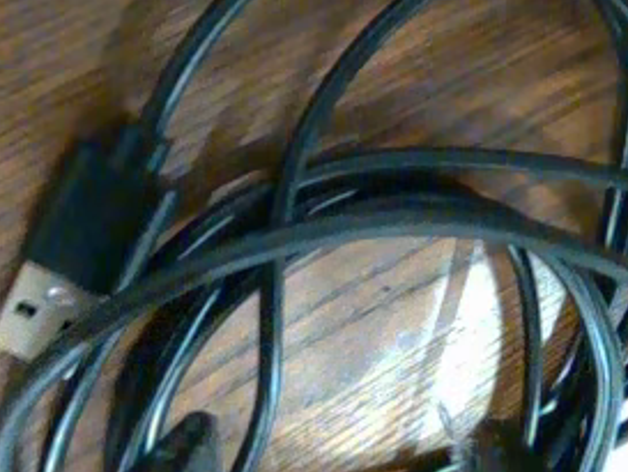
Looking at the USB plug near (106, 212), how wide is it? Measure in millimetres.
roughly 15 mm

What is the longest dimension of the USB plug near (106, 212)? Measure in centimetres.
roughly 3.7 cm

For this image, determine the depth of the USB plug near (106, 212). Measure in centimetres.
roughly 10.3 cm

